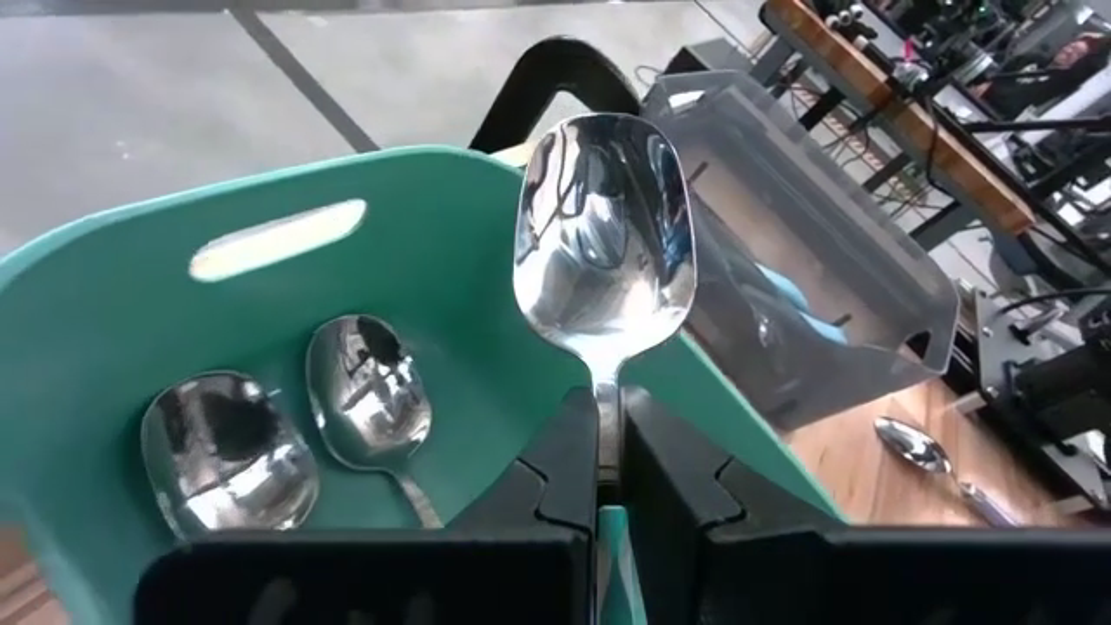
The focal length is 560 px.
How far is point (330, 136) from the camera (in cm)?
144.9
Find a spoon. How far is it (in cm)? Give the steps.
Pixel: (603, 236)
Endpoints: (512, 282), (696, 282)
Apparent size = 696 - 512 = 184 px
Actual size: about 3.7 cm
Distance = focal length * actual size / apparent size = 560 * 3.7 / 184 = 11.3 cm
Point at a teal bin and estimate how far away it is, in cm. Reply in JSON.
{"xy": [106, 287], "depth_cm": 10.9}
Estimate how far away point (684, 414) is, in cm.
17.8
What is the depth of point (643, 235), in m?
0.118
